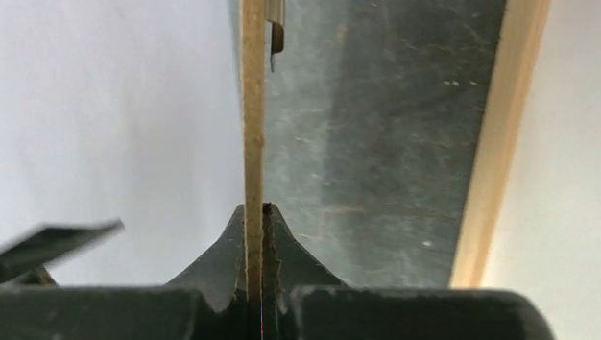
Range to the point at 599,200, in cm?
around 23.1cm
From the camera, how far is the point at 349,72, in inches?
around 15.3in
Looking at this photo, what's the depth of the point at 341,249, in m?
around 0.465m
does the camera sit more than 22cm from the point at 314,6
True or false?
true
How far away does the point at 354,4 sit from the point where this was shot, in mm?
around 361mm
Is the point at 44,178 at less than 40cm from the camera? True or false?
false
